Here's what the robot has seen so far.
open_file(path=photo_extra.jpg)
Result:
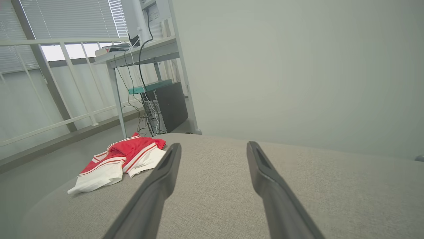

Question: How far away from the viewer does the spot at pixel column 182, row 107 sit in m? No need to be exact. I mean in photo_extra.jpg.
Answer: 2.0 m.

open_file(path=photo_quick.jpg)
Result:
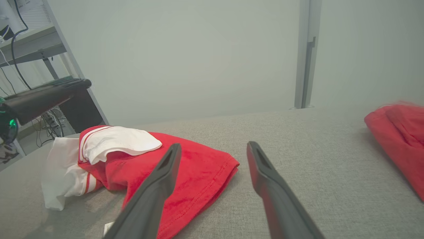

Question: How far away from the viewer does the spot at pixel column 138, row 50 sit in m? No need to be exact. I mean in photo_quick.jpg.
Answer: 0.7 m.

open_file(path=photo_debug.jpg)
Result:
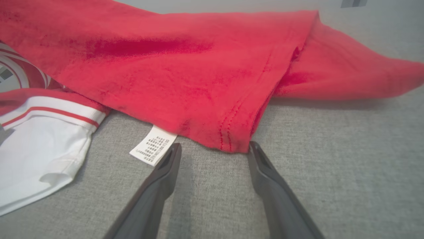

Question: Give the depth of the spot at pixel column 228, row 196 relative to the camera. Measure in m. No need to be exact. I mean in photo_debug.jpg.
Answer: 0.1 m.

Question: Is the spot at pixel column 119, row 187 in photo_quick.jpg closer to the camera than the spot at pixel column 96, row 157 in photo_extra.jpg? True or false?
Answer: True.

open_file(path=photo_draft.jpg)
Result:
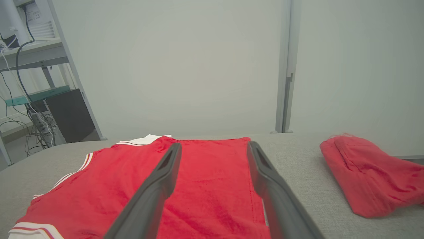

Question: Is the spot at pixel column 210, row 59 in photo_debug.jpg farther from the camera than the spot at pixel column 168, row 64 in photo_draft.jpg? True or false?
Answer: False.

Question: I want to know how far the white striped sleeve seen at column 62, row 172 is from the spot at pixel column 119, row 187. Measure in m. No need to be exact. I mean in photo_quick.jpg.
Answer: 0.1 m.

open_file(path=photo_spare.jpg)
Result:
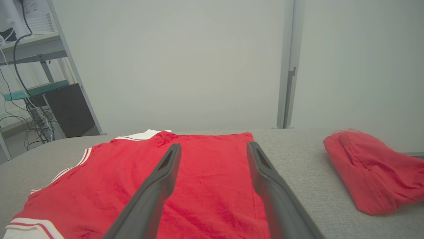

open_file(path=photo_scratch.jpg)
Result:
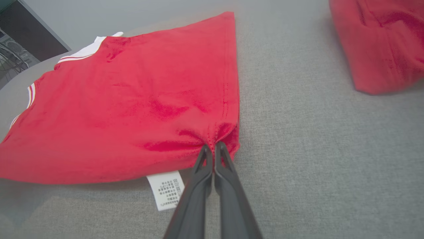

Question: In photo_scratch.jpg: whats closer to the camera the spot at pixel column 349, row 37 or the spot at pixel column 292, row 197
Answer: The spot at pixel column 292, row 197.

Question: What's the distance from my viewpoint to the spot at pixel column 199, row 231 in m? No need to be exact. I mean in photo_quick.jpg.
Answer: 0.2 m.

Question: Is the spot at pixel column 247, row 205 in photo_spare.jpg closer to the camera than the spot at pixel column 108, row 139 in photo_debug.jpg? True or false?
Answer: False.

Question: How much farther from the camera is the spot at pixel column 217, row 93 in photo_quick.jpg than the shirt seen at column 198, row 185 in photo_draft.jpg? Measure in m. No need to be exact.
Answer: 0.4 m.

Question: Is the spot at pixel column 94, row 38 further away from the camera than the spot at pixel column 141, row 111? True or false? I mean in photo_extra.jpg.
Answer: False.

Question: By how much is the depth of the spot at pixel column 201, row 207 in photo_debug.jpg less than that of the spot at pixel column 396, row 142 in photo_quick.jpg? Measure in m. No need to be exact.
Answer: 0.1 m.

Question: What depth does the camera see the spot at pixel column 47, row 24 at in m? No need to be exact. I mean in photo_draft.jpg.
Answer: 0.9 m.

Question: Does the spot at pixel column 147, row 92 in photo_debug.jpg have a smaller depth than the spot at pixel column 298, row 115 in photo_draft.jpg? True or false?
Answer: True.

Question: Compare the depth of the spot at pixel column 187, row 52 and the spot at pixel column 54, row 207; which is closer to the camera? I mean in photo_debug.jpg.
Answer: The spot at pixel column 54, row 207.

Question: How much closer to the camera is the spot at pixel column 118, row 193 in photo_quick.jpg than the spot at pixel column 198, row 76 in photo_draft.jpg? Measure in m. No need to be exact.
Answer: 0.5 m.

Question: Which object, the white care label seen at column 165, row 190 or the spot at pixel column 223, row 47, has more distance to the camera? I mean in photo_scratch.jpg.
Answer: The spot at pixel column 223, row 47.

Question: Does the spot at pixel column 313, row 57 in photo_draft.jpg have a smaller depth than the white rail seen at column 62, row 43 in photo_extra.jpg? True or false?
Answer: True.

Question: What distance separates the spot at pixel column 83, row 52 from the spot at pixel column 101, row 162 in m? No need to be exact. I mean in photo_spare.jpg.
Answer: 0.7 m.

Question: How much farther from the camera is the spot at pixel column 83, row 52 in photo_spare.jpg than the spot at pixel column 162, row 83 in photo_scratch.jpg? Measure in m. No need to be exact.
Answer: 0.5 m.

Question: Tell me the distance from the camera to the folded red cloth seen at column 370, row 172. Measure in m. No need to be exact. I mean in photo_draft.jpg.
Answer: 0.2 m.

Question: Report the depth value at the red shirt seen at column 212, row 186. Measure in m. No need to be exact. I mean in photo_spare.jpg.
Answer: 0.3 m.

